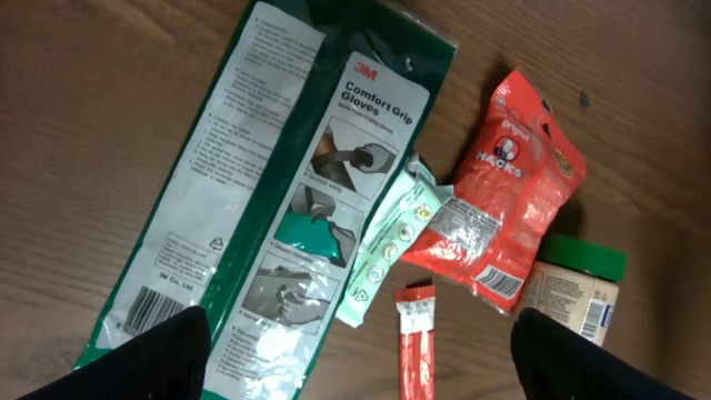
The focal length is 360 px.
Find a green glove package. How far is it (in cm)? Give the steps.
Position in the image: (334, 66)
Endpoints: (178, 158), (358, 245)
Size in pixels = √((358 − 178)² + (245 − 158)²) = 200 px
Actual size ≈ 12.7 cm
Depth = focal length × actual size / size in pixels = 360 × 12.7 / 200 = 22.9 cm
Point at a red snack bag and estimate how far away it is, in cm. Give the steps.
Position in the image: (522, 171)
Endpoints: (457, 282), (551, 114)
Size in pixels = √((551 − 457)² + (282 − 114)²) = 193 px
Actual size ≈ 15.2 cm
Depth = focal length × actual size / size in pixels = 360 × 15.2 / 193 = 28.4 cm
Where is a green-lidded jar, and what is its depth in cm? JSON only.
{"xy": [571, 289], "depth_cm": 26.4}
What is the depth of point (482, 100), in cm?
29.5
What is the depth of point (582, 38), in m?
0.318
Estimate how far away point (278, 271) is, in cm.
22.7
